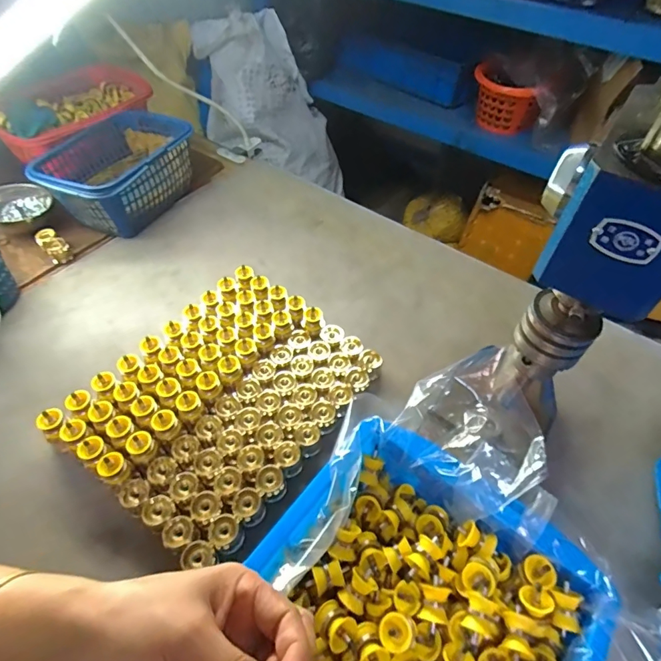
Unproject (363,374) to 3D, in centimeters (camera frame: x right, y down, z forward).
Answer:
(4.2, 5.6, 54.0)

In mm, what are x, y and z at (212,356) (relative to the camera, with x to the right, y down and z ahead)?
(-145, 32, 528)

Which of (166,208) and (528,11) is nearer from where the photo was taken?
(166,208)

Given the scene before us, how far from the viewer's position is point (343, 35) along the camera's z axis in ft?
3.811

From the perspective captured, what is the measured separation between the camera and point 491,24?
3.129ft

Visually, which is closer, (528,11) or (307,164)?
(528,11)

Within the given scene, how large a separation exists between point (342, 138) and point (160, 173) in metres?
0.980

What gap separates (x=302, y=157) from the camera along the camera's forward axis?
119.9 centimetres

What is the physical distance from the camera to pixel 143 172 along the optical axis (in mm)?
672

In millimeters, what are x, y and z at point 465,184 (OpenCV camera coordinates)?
(540, -586, 1681)

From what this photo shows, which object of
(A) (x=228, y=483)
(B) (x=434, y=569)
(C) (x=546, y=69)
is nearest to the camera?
(B) (x=434, y=569)

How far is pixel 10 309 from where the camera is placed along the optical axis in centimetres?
61.7

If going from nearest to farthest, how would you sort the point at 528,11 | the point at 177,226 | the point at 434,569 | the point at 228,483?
the point at 434,569 < the point at 228,483 < the point at 177,226 < the point at 528,11

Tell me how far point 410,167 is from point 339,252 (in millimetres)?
1106

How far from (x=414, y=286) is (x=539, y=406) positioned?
267 millimetres

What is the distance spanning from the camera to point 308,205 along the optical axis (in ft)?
2.614

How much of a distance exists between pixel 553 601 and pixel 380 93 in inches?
52.09

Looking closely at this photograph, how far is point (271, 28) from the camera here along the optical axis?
110.0 cm

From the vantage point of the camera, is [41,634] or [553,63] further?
[553,63]

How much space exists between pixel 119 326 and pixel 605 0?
1092 mm

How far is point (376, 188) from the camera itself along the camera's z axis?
5.638ft

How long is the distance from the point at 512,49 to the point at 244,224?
784 millimetres

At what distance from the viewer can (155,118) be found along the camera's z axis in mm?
774
